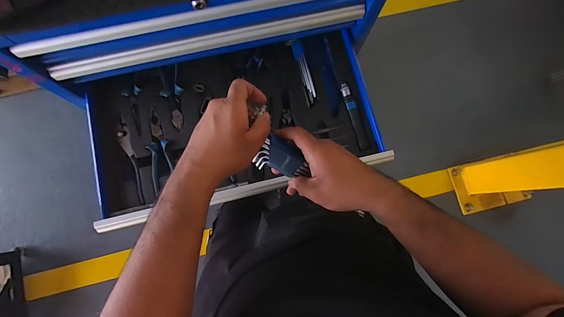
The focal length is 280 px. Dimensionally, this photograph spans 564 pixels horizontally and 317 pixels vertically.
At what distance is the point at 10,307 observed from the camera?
1.12 meters

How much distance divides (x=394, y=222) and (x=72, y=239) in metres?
1.49

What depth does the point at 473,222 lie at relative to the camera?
1.34 meters

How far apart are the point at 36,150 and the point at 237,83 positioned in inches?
59.89

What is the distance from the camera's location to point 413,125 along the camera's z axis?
1.69m

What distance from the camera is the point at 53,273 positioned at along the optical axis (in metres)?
1.25

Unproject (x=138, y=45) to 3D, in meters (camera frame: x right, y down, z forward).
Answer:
(-0.282, -0.223, 0.559)

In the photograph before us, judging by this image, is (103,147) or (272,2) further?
(103,147)

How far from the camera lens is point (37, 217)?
1290 mm

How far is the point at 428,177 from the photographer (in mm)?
1321

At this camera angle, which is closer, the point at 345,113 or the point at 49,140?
the point at 345,113

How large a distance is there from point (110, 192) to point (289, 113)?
1.327 ft

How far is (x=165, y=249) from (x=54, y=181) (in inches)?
54.39

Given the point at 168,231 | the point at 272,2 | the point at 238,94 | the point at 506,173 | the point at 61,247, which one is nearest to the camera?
the point at 168,231

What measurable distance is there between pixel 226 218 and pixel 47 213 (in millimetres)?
1089

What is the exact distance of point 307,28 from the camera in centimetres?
62.1

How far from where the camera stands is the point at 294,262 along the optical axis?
1.221 ft

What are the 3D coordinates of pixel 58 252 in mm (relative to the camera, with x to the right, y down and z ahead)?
(-1000, 421, 1270)

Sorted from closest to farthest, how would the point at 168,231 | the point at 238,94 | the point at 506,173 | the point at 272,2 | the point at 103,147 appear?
the point at 168,231, the point at 238,94, the point at 272,2, the point at 103,147, the point at 506,173

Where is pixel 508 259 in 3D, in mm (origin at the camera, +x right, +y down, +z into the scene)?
(244, 109, 306)

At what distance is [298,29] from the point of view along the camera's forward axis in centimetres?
61.3

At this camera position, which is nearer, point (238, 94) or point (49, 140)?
point (238, 94)

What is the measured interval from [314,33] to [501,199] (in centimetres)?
124.8
